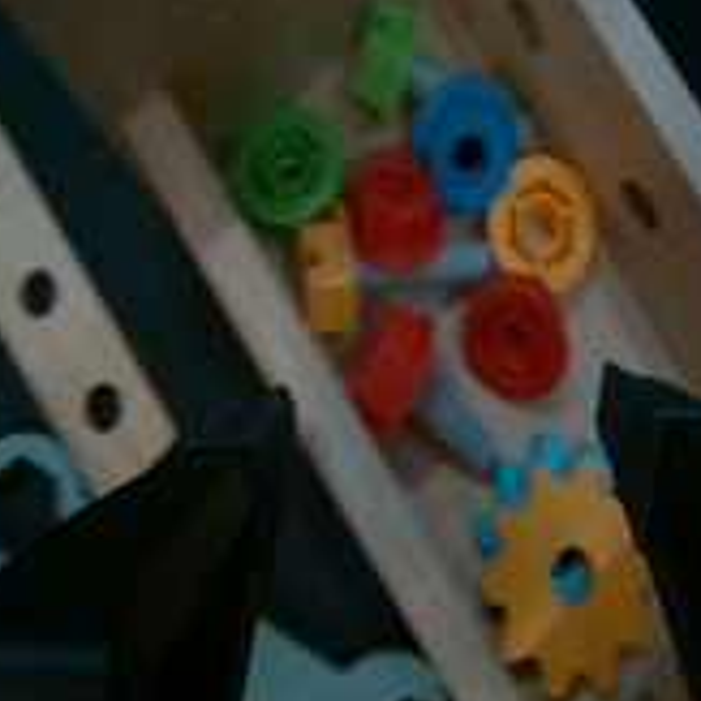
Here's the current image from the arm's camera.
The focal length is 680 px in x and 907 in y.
Q: How far from the camera would you say the surface at [156, 49] is?
a: 22.3 cm b: 33.6 cm c: 14.8 cm d: 50.5 cm
A: c
Q: Please report the distance between the lens and the surface at [470, 298].
a: 40.2 cm b: 19.3 cm
A: b
Q: Distance of the surface at [281, 131] from the lens?
a: 19.8 cm b: 10.3 cm c: 5.3 cm d: 38.3 cm
A: a
Q: camera to the surface at [513, 634] distance pls
a: 31.2 cm b: 18.9 cm c: 7.0 cm d: 11.5 cm
A: b
